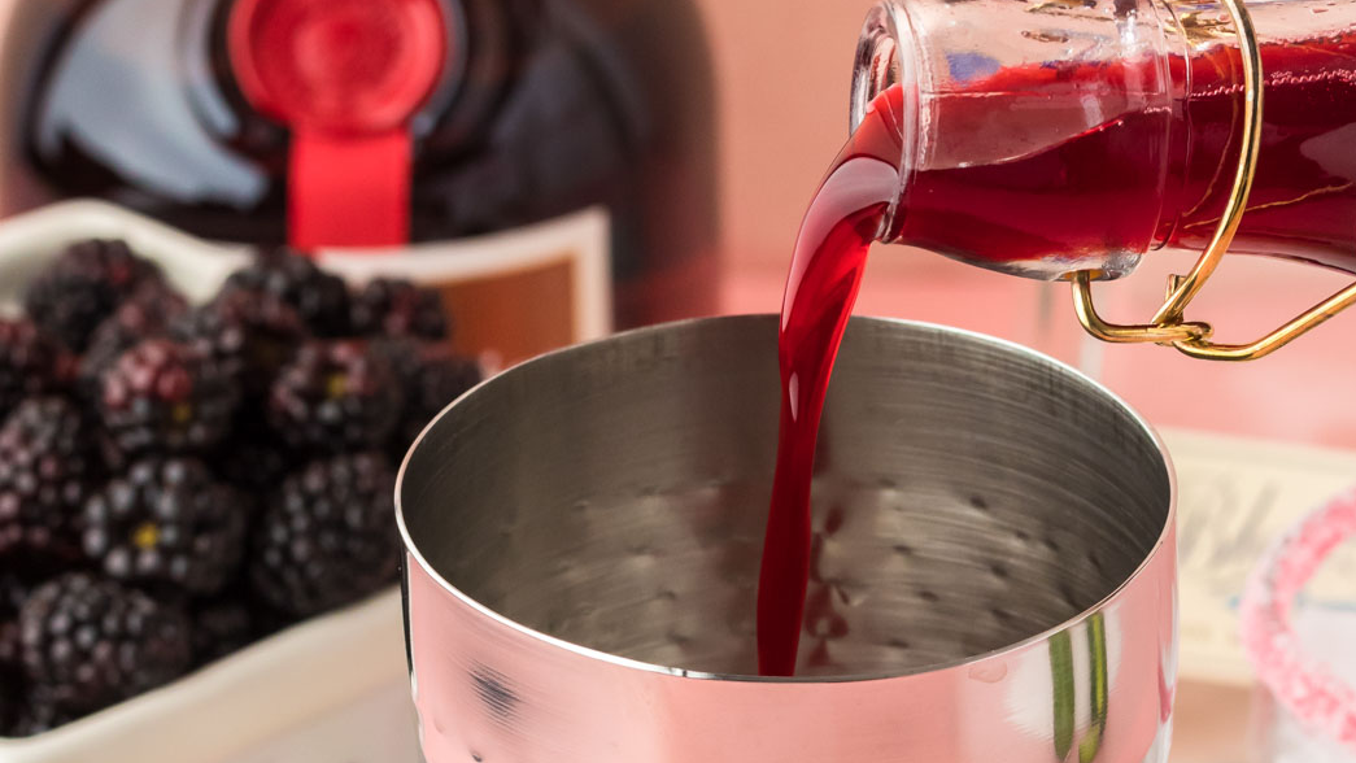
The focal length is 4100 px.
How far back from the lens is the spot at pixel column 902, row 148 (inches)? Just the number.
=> 18
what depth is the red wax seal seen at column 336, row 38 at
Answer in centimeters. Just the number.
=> 73
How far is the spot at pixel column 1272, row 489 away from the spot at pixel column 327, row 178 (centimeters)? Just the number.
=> 18
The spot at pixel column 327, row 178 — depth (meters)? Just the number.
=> 0.74
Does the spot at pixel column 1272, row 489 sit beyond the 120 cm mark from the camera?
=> No
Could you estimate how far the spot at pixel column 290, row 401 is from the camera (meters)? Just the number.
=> 0.64
